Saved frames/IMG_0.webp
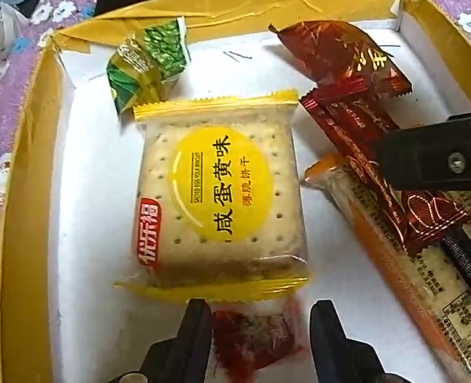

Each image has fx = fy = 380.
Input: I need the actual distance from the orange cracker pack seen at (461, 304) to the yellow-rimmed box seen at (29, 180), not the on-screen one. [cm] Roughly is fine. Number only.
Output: 19
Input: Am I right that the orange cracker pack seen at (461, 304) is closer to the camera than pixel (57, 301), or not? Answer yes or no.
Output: yes
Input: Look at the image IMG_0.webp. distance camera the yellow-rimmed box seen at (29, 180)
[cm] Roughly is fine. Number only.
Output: 16
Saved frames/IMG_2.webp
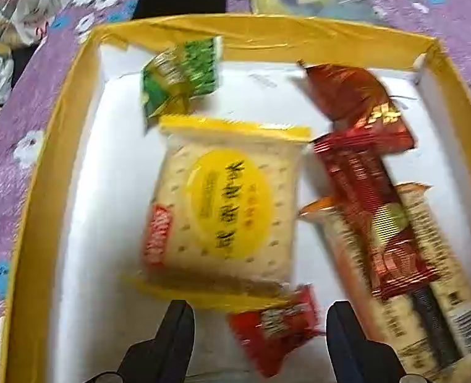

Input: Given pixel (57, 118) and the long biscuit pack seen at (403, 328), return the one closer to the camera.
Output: long biscuit pack seen at (403, 328)
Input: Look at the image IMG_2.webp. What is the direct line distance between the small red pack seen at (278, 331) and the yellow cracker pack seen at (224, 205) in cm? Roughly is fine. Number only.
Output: 6
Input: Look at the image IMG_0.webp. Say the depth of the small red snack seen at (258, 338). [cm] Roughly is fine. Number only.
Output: 14
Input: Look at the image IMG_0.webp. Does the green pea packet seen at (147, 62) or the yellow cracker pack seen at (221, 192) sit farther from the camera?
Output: green pea packet
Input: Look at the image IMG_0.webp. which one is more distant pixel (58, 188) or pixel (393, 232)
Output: pixel (58, 188)
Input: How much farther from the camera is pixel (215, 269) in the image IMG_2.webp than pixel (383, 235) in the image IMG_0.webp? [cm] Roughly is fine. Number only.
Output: 2
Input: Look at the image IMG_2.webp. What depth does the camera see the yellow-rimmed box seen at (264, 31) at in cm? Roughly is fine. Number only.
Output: 22
